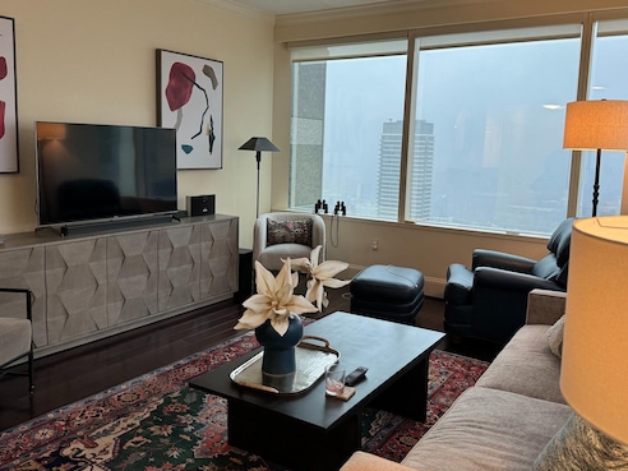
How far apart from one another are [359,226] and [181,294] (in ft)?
6.67

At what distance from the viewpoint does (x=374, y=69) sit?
564 centimetres

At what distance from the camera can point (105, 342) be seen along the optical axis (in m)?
3.99

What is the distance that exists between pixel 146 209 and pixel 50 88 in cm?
115

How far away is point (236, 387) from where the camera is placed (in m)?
2.40

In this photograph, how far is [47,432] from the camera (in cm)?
274

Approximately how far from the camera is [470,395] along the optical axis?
7.70 feet

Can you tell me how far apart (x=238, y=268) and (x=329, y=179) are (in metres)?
1.56

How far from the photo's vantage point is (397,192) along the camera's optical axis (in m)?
5.59

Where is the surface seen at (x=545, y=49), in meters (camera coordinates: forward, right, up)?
(4.74, 1.97, 1.58)

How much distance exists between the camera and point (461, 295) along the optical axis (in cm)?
403

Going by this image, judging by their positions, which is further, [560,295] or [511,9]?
[511,9]

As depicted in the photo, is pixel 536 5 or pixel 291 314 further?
pixel 536 5

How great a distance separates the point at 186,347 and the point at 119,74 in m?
2.27

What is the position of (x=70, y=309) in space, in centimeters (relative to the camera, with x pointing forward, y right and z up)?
(379, -163, -50)

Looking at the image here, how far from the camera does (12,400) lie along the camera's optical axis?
3.07 meters

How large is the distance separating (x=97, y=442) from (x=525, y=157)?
400cm

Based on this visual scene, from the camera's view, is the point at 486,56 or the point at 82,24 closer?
the point at 82,24

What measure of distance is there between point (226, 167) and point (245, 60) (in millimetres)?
1122

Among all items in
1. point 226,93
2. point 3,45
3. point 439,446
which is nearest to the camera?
point 439,446

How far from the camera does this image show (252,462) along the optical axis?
2543 mm

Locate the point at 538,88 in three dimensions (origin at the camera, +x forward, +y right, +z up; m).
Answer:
(4.81, 1.92, 1.26)

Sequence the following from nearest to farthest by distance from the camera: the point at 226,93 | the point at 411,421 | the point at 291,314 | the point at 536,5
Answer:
the point at 291,314 → the point at 411,421 → the point at 536,5 → the point at 226,93
